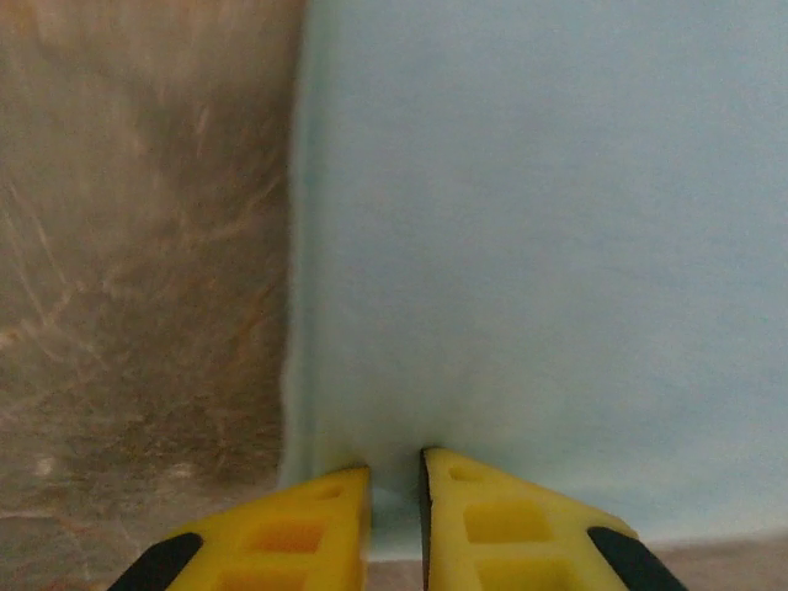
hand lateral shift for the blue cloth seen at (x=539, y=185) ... 0.027 metres to the right
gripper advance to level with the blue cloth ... 0.023 metres
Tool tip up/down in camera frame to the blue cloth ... Up
